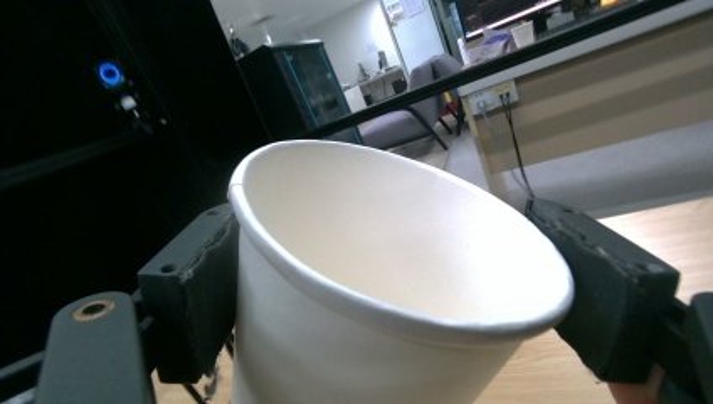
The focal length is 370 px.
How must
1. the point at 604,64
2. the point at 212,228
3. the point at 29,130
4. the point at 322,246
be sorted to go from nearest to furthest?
the point at 212,228, the point at 322,246, the point at 29,130, the point at 604,64

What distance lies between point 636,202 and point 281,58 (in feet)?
5.150

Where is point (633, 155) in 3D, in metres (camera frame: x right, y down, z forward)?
(1.417, -0.240, 1.841)

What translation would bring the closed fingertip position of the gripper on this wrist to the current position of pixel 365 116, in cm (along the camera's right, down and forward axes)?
(2.5, -27.2, 101.1)

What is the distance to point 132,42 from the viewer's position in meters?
1.216

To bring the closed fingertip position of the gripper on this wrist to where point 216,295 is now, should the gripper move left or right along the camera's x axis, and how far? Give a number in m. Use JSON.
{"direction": "left", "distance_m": 0.037}

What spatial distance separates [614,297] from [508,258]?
0.024 m

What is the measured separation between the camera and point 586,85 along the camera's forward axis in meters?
1.260

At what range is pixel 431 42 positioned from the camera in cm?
453.8

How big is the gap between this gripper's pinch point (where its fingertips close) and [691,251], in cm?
36.8

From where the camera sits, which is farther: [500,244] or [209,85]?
[209,85]

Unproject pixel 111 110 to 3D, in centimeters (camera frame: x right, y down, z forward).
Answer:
(-81.8, -31.2, 122.1)

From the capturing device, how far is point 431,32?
449.1 cm

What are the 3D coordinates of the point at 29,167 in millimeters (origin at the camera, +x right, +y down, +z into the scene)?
(-854, -93, 951)

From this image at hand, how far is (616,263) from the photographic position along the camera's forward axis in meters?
0.066

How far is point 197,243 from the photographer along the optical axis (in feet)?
0.237

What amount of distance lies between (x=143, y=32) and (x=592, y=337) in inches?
60.66

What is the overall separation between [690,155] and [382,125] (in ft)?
7.131

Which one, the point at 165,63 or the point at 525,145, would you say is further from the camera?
the point at 525,145

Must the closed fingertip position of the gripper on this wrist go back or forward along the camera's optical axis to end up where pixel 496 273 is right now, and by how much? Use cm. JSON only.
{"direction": "back", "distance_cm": 2.5}

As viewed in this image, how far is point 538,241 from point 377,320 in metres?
0.050

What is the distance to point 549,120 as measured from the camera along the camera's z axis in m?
1.340

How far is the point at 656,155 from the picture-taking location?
69.06 inches

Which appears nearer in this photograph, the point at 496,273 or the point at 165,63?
the point at 496,273

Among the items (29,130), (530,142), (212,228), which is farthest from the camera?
(530,142)

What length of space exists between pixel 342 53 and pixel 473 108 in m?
3.691

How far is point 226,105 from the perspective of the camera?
4.363 feet
